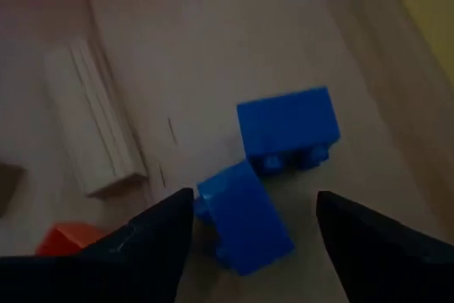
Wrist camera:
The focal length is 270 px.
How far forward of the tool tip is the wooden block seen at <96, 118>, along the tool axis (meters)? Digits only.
0.018
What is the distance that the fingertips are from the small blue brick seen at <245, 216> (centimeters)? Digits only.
2.6
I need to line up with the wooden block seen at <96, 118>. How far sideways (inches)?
2.7 left
